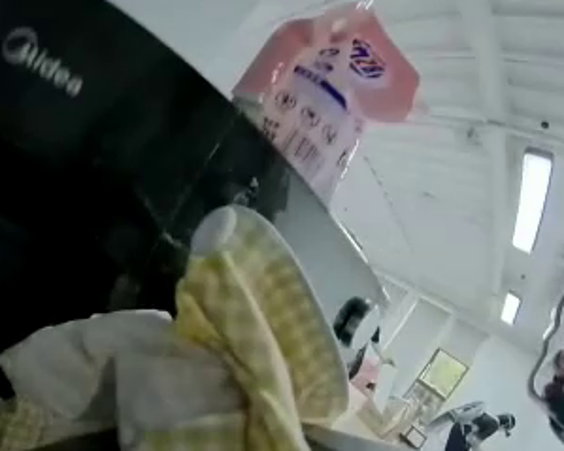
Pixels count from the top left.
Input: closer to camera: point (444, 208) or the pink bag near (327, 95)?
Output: the pink bag near (327, 95)
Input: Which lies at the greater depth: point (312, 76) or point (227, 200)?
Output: point (312, 76)
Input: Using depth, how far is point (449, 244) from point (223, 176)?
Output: 4.45 meters
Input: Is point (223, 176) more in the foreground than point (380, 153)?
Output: yes
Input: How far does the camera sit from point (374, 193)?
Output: 4.17 meters
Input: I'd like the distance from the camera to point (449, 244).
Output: 3.93 meters
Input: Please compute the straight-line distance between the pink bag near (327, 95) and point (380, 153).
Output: 3.27 meters
